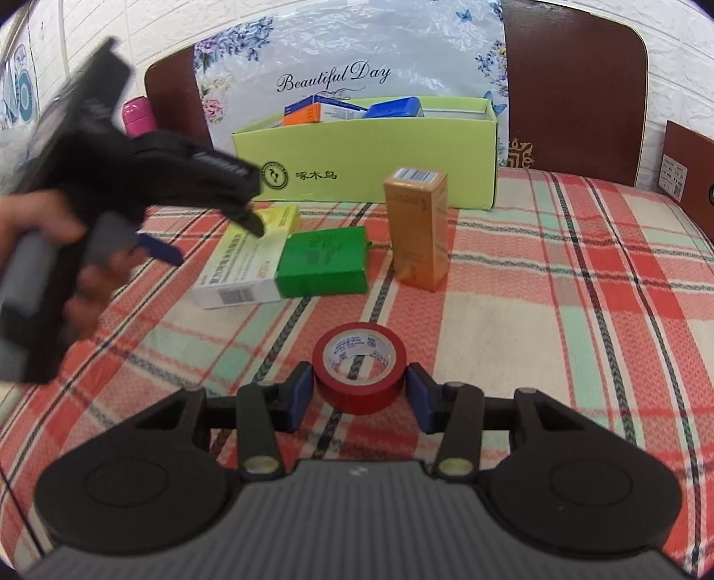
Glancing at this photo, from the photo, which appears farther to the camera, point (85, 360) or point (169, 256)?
point (169, 256)

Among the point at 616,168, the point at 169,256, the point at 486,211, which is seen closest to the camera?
the point at 169,256

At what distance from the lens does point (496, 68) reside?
12.62 inches

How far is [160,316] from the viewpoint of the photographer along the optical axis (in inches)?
9.00

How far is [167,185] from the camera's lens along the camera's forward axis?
0.157 meters

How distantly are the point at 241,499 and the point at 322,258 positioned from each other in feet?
0.619

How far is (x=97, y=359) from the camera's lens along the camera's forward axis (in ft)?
0.640

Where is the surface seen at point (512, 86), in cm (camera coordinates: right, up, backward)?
(19.5, 25.7, -32.8)

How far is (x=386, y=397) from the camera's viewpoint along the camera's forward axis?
0.125 metres

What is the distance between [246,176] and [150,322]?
0.142 m

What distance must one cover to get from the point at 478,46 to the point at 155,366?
46.9cm

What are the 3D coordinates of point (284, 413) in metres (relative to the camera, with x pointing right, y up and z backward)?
(-0.022, -0.037, -0.093)

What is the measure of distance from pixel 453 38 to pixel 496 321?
0.356 meters

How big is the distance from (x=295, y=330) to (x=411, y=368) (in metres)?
0.096

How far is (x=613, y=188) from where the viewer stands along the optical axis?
0.309 metres

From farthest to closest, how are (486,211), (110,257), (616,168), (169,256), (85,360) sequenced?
(616,168) → (486,211) → (169,256) → (85,360) → (110,257)

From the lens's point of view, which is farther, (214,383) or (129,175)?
(214,383)

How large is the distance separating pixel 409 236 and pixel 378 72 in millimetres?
308

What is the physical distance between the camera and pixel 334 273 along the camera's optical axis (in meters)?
0.213

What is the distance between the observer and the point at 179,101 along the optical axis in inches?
18.62

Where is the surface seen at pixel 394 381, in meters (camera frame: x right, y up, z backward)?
(0.014, -0.035, -0.124)

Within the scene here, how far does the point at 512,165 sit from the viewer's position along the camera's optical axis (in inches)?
15.53

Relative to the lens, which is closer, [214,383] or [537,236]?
[214,383]
